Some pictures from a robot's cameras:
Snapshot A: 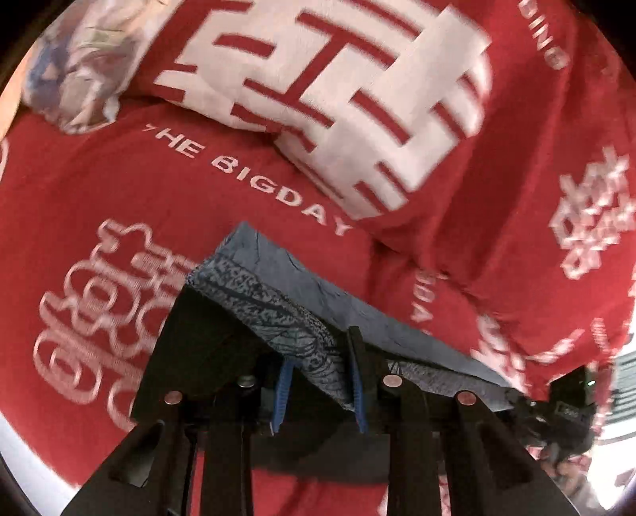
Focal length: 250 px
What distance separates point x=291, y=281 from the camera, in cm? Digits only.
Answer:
22.7
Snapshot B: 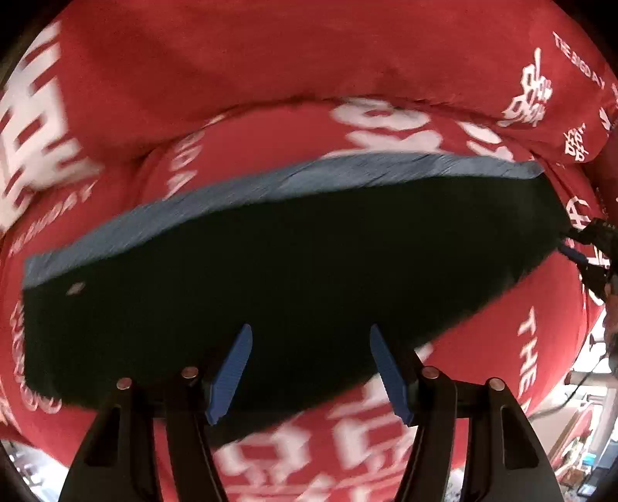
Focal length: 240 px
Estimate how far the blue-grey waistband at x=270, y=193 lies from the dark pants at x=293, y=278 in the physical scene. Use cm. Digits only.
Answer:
7.5
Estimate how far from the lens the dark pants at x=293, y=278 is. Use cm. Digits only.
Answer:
17.9
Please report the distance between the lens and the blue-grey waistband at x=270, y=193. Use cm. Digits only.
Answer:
19.3
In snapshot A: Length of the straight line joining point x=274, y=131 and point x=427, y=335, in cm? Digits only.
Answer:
33.9
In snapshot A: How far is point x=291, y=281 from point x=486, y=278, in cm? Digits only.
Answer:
33.7
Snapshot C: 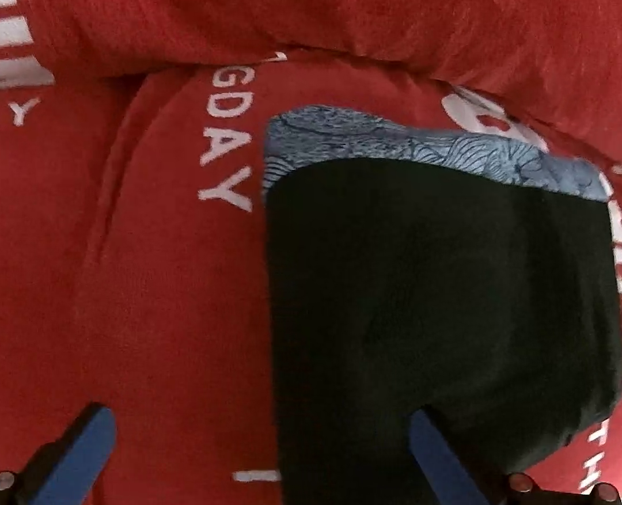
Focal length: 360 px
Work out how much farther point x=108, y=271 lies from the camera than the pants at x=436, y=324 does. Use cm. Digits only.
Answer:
5.8
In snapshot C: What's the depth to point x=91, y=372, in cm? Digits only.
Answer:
17.7
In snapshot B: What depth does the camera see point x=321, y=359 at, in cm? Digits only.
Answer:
16.6
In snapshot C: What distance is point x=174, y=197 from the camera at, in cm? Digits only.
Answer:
21.8
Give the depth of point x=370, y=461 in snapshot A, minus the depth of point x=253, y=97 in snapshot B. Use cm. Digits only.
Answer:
-6.6
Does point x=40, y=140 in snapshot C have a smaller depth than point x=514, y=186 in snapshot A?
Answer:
Yes
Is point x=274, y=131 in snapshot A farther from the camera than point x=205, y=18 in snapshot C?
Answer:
Yes
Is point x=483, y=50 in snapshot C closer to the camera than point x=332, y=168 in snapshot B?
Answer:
No
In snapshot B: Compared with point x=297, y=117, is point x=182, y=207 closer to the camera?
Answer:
Yes
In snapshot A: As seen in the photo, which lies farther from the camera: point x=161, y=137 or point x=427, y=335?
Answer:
point x=427, y=335
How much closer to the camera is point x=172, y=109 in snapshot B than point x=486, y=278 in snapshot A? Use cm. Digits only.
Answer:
14.3
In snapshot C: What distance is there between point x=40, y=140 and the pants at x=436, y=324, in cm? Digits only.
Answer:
29.1
